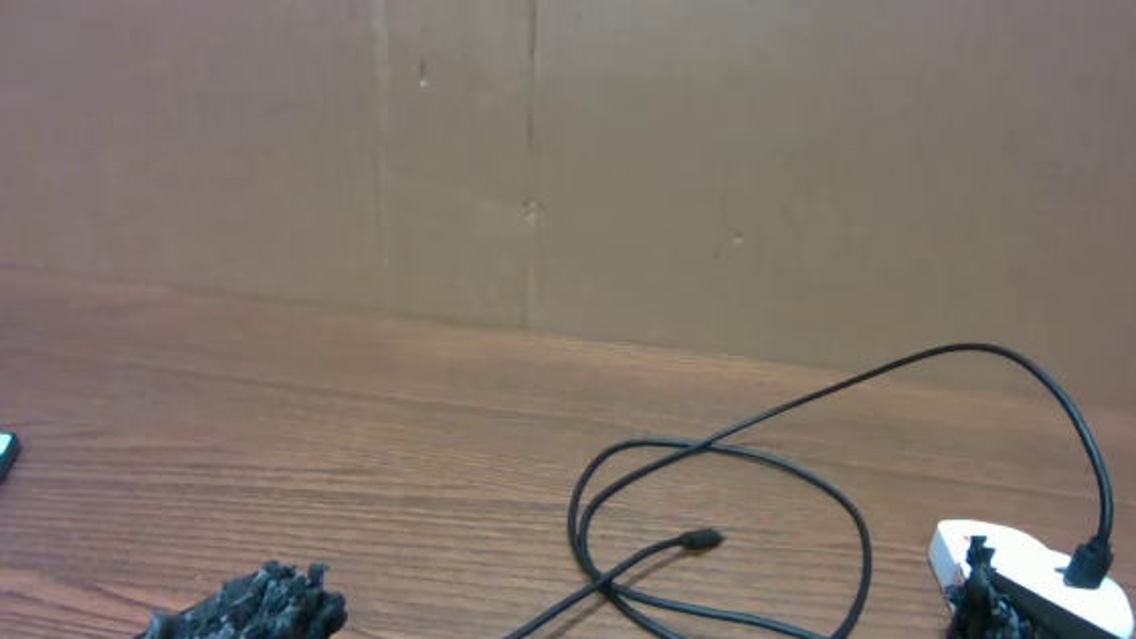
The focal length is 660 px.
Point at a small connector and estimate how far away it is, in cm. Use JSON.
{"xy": [1094, 557], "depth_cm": 28.3}
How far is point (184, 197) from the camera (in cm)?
64.6
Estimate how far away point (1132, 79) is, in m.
0.504
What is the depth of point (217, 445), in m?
0.435
